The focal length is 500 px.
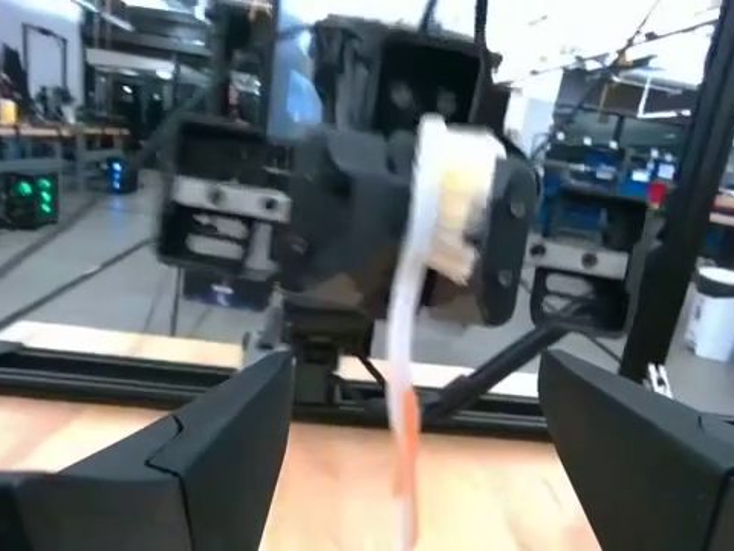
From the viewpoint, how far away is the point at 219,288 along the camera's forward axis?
303.9 cm

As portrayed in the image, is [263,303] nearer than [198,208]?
No

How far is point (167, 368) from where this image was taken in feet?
1.776

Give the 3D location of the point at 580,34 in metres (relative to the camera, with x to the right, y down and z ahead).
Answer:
(2.000, -2.259, 4.628)

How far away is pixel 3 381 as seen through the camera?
0.476 metres

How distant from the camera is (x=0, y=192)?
3.788 meters

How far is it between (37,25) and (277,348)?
5.055 m

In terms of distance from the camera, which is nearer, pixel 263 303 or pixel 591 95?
pixel 263 303

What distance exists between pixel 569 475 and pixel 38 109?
213.37 inches

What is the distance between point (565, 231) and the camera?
0.197m

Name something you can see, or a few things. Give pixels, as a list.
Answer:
- hanging toothbrush [402, 368]

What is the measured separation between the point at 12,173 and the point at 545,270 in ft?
15.343

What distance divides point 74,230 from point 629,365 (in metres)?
4.545

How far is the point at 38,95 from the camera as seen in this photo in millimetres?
4348

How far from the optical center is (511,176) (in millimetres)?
160

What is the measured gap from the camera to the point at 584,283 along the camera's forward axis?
19.7cm

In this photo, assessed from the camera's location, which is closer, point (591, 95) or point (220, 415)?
point (220, 415)

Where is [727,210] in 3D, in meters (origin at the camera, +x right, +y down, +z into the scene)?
(2.682, -0.484, 3.654)
